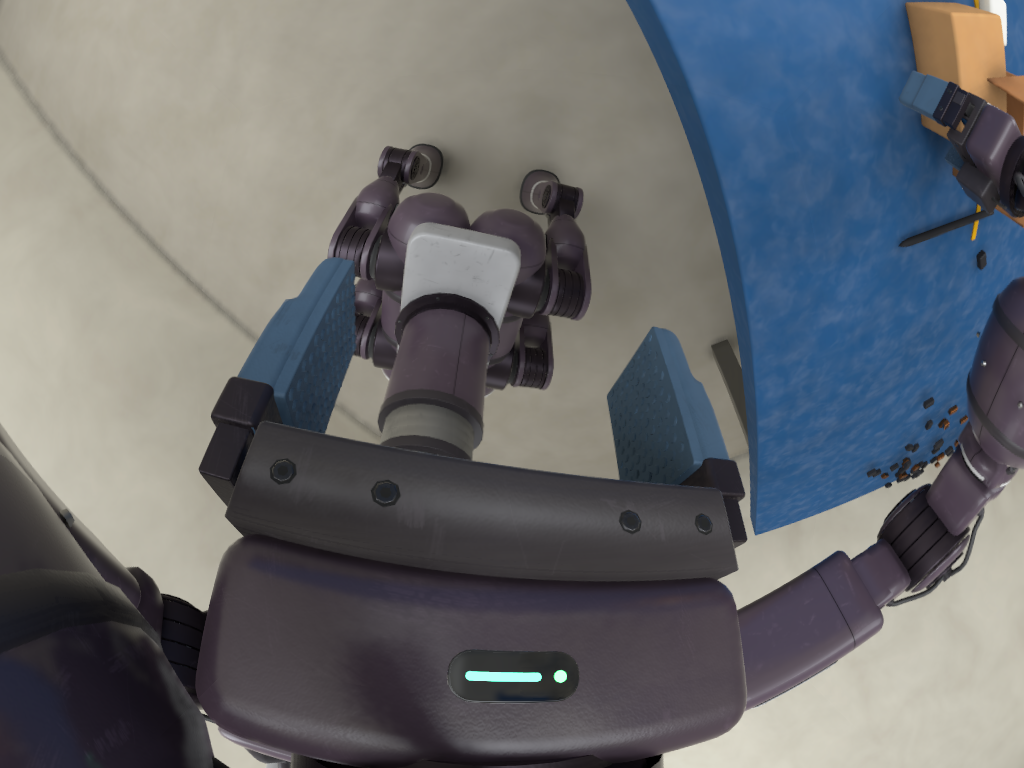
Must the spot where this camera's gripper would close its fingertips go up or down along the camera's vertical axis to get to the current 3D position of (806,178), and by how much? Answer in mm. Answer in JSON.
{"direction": "up", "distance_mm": 202}

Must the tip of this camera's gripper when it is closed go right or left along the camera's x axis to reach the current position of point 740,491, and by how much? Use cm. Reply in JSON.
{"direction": "right", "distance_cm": 6.2}

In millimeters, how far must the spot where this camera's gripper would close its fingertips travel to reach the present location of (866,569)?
422

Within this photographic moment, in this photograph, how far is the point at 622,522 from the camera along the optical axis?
67mm

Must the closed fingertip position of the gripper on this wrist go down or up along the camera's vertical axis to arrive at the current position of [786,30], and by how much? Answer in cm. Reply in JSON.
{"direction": "up", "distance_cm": 29.9}

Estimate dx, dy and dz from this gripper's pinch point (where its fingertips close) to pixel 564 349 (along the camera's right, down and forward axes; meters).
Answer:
(0.215, -0.122, 1.459)

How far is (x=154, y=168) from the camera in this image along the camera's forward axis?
34.81 inches

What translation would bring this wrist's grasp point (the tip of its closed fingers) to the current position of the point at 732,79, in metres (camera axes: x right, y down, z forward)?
(0.201, -0.255, 0.115)

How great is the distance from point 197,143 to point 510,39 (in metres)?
1.044

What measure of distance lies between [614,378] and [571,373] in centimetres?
19.7

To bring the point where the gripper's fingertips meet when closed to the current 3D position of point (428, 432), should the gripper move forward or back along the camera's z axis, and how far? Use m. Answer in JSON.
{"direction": "forward", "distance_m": 0.385}

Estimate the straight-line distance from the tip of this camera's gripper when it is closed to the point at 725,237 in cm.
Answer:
41.1

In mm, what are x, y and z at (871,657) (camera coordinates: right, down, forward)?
(1838, 1399, 1098)

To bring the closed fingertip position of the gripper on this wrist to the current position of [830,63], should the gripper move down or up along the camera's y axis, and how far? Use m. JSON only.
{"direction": "up", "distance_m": 0.289}

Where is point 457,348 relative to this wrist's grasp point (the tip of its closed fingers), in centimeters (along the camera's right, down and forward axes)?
(-7.9, -3.9, 48.4)

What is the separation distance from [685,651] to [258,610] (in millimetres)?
67

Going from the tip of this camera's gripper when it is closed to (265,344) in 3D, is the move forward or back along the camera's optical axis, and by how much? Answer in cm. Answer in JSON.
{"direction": "back", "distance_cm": 5.1}

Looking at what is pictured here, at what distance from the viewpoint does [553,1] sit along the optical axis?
0.664 m

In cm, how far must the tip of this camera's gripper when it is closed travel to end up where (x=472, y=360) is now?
49.7

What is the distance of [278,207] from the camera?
3.582 ft
